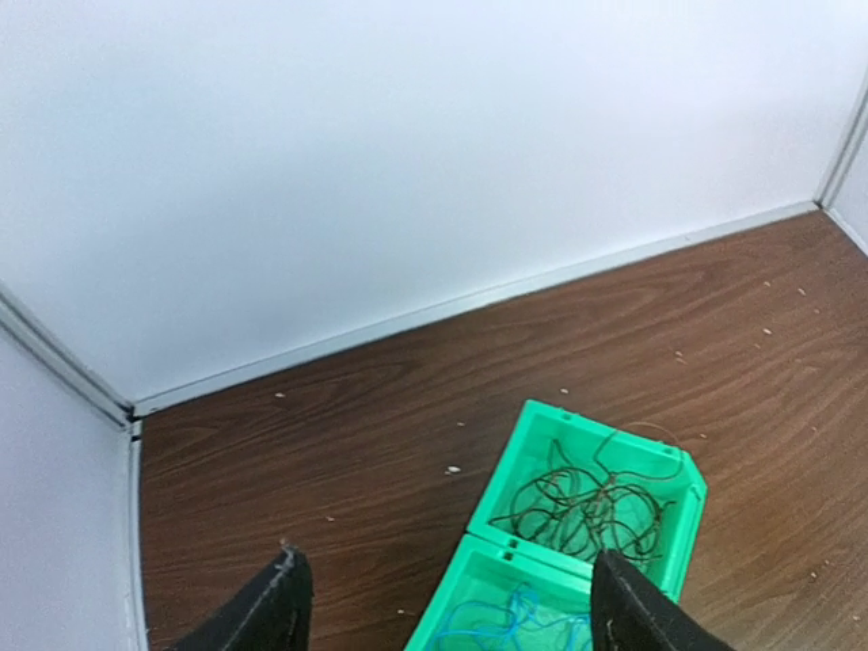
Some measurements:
Operator: Estimate the left/right move needed to align the gripper with the green plastic bin at x=544, y=423.
Robot: Looks like 78 mm to the right.
